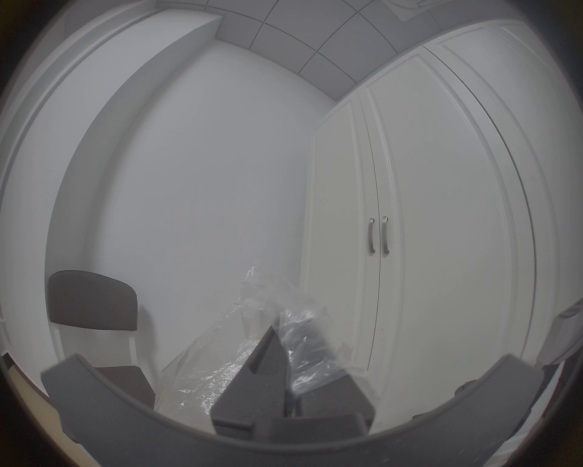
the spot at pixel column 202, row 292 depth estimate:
694 mm.
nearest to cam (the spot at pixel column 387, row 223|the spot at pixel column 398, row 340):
The spot at pixel column 398, row 340.
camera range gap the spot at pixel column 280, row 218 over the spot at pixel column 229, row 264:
230 mm.
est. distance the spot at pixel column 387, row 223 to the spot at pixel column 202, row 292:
841 mm.
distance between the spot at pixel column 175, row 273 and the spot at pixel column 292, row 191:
892 mm.
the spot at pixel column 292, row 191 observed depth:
1115 mm.
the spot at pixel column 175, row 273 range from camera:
634 mm.
